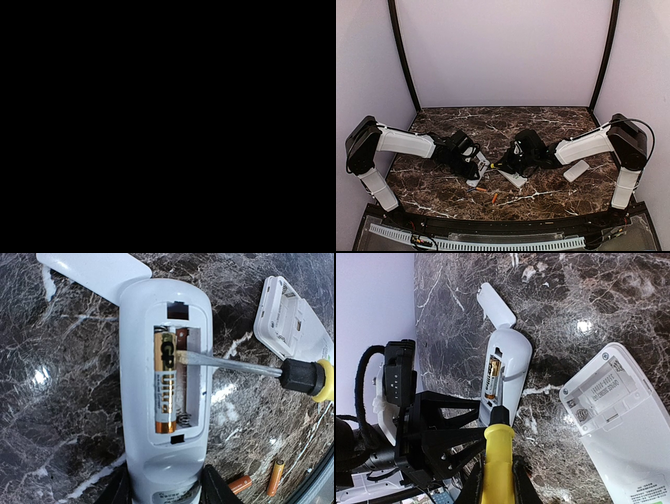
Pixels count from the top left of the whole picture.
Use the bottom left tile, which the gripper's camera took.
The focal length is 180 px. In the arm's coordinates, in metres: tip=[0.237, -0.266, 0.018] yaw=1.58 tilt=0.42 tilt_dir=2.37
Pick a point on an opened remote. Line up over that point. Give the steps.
Opened remote: pixel (163, 310)
Where the gripper would land: (166, 474)
Gap right in the picture ≈ -0.004 m
Gap up in the picture ≈ 0.084 m
Picture right, in the arm's axes = (cos(yaw), sin(yaw)) = (cos(1.58), sin(1.58)) = (-0.009, 1.000)
Picture up, in the arm's axes = (-sin(yaw), cos(yaw)) = (-1.000, -0.009)
Move = gap right × picture right + gap up × picture up = -0.004 × (-0.009, 1.000) + 0.084 × (-1.000, -0.009) = (-0.084, -0.005) m
Goal = tip + move = (0.237, -0.266) + (-0.084, -0.005) = (0.153, -0.271) m
Distance to move = √((-0.084)² + (-0.005)²) = 0.084 m
Lined up already (within 0.02 m)? 0.084 ≥ 0.02, so no
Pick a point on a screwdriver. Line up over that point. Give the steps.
Screwdriver: pixel (235, 364)
Where the gripper would land: (166, 474)
Gap right in the picture ≈ 0.025 m
Gap up in the picture ≈ 0.062 m
Picture right, in the arm's axes = (cos(yaw), sin(yaw)) = (cos(1.58), sin(1.58)) = (-0.009, 1.000)
Picture up, in the arm's axes = (-sin(yaw), cos(yaw)) = (-1.000, -0.009)
Move = gap right × picture right + gap up × picture up = 0.025 × (-0.009, 1.000) + 0.062 × (-1.000, -0.009) = (-0.062, 0.024) m
Goal = tip + move = (0.237, -0.266) + (-0.062, 0.024) = (0.175, -0.242) m
Distance to move = √((-0.062)² + 0.024²) = 0.066 m
Lined up already (within 0.02 m)? 0.066 ≥ 0.02, so no
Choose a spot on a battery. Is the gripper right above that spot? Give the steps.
Battery: pixel (165, 389)
Where the gripper would land: (166, 474)
Gap right in the picture ≈ -0.005 m
Gap up in the picture ≈ 0.052 m
Picture right, in the arm's axes = (cos(yaw), sin(yaw)) = (cos(1.58), sin(1.58)) = (-0.009, 1.000)
Picture up, in the arm's axes = (-sin(yaw), cos(yaw)) = (-1.000, -0.009)
Move = gap right × picture right + gap up × picture up = -0.005 × (-0.009, 1.000) + 0.052 × (-1.000, -0.009) = (-0.052, -0.005) m
Goal = tip + move = (0.237, -0.266) + (-0.052, -0.005) = (0.185, -0.271) m
Distance to move = √((-0.052)² + (-0.005)²) = 0.052 m
Lined up (within 0.02 m)? 0.052 ≥ 0.02, so no
